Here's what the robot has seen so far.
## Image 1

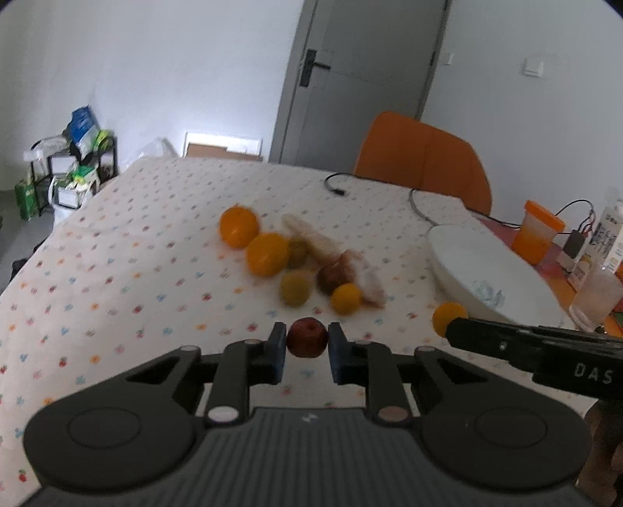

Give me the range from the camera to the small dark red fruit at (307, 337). 13.8 cm
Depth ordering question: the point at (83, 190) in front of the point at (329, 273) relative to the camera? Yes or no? no
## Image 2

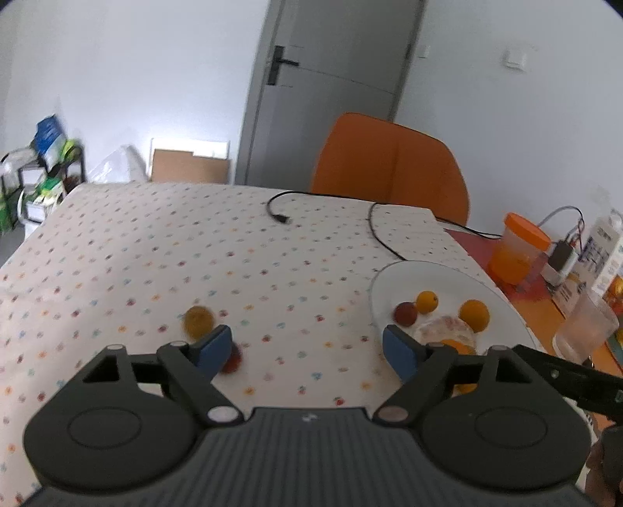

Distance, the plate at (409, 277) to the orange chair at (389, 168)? 52.0 cm
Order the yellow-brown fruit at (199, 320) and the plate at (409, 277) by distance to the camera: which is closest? the yellow-brown fruit
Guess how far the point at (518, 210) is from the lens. 83.8 cm
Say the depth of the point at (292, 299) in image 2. 28.7 cm
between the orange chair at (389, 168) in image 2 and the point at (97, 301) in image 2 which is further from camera the orange chair at (389, 168) in image 2
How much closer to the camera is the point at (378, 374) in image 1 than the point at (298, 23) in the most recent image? 109.4 cm
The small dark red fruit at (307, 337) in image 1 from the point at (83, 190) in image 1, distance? 160.3 cm
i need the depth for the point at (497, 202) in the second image 92.8 cm
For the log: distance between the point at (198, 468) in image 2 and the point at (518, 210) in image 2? 112.5 cm
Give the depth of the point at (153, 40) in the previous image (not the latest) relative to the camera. 112.8 cm
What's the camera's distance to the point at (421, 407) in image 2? 6.2 cm
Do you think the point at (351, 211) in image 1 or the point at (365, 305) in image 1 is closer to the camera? the point at (365, 305) in image 1
